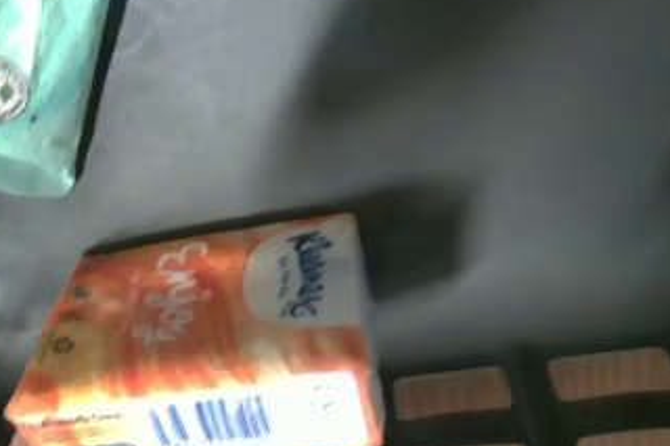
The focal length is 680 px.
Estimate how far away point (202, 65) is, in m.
0.146
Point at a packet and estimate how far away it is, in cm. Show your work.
Position in the image: (204, 363)
Endpoints: (25, 373), (366, 333)
Apparent span = sqrt((366 - 25)^2 + (373 - 333)^2) = 343 px
Real span ≈ 7.3 cm
Depth = focal length * real span / apparent span = 680 * 7.3 / 343 = 14.5 cm
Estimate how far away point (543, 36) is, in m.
0.136
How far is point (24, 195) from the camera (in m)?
0.170
